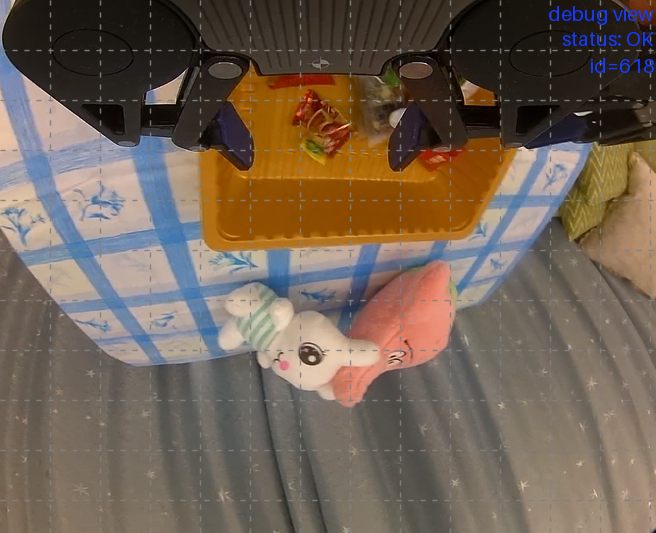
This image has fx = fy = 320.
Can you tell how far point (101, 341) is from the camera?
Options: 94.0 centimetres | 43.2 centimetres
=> 43.2 centimetres
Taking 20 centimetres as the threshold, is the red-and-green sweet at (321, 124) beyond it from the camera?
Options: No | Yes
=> Yes
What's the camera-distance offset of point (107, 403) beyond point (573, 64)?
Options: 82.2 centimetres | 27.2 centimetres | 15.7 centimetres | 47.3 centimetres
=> 47.3 centimetres
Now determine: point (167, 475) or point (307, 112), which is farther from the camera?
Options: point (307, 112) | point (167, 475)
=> point (167, 475)
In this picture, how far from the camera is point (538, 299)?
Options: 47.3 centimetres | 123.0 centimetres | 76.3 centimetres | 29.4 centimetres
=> 76.3 centimetres
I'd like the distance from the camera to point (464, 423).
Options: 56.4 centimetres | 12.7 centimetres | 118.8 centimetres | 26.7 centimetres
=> 56.4 centimetres
